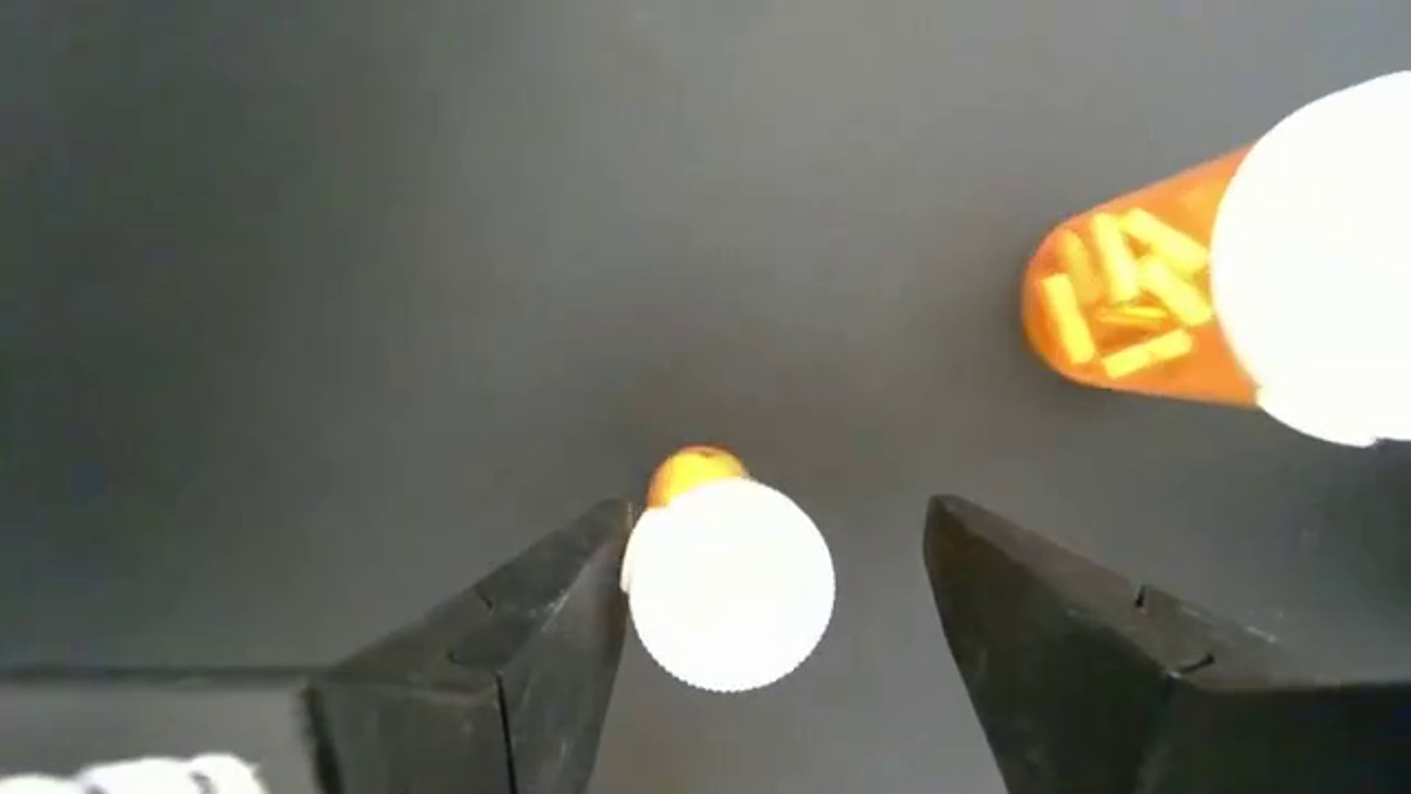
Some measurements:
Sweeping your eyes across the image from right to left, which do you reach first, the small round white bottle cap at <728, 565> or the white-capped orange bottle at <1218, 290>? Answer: The white-capped orange bottle
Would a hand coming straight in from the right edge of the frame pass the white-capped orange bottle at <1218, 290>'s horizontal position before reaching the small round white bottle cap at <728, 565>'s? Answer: Yes
